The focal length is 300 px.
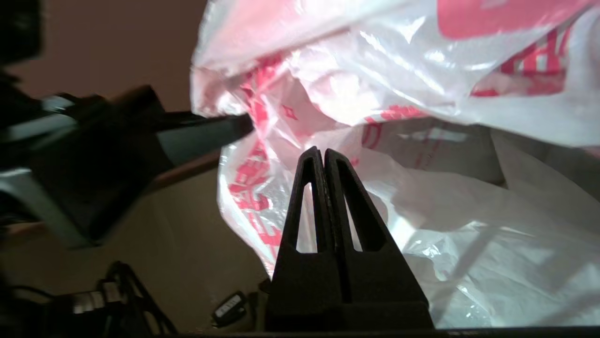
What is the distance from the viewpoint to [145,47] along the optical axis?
614 mm

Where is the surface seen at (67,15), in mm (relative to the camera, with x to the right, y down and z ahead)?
(-405, -271, 524)

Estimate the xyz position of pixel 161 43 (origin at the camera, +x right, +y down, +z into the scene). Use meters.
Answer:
(-0.288, -0.265, 0.629)

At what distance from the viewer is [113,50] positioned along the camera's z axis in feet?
1.91

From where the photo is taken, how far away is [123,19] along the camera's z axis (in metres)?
0.58

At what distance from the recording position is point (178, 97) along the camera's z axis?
688 mm

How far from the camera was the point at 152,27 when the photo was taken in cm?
60.9

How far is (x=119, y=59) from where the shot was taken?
59.3 centimetres

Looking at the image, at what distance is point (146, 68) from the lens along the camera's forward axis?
0.63m

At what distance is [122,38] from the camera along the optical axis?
58.5cm

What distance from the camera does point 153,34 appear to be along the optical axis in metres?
0.61
